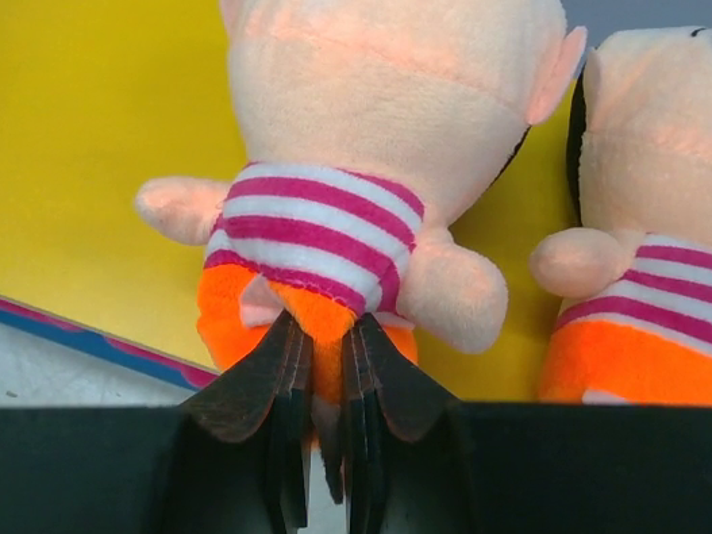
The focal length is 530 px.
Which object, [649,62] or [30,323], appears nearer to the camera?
[649,62]

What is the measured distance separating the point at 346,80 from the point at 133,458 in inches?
4.75

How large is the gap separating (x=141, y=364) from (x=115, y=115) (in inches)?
10.85

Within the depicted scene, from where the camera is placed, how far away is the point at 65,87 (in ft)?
0.811

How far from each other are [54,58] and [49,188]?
0.073m

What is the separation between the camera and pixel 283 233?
5.27 inches

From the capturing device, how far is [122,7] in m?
0.266

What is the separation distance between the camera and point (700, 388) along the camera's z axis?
0.535ft

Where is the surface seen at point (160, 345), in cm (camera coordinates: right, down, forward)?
(-8.0, 3.2, 21.5)

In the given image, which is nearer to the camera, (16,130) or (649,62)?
(649,62)

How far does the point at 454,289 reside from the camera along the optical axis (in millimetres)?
140

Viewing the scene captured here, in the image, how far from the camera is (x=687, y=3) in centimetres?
38.2

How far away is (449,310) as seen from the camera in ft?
0.462

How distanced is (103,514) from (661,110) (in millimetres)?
206

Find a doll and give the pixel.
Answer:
(373, 98)

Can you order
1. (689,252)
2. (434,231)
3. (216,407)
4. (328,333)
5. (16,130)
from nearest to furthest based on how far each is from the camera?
(216,407) → (328,333) → (434,231) → (689,252) → (16,130)

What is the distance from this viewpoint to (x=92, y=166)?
0.236 m

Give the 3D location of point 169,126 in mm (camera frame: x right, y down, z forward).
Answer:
(-89, -67, 247)
